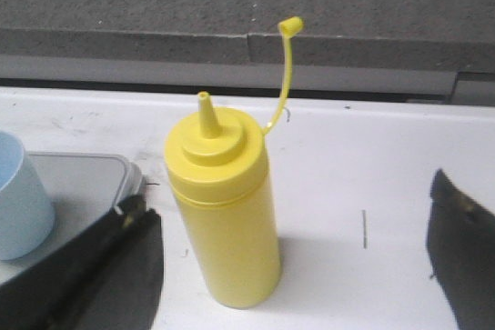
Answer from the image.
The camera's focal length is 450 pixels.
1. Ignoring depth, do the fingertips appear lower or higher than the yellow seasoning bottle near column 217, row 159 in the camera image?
The fingertips are lower in the camera image.
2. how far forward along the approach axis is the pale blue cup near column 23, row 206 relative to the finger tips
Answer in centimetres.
17.8 cm forward.
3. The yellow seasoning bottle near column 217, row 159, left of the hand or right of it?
Left, that's it.
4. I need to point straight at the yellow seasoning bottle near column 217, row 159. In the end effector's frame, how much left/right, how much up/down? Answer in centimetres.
It's 4.0 cm to the left and 4.7 cm down.
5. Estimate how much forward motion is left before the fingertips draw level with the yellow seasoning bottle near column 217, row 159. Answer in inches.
That'd be 4.8 in.
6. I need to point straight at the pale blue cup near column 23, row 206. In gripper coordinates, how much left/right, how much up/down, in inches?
The in-plane displacement from the gripper axis to the pale blue cup near column 23, row 206 amounts to 7.5 in to the left and 4.5 in down.
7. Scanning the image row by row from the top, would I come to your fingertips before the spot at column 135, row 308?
Yes.
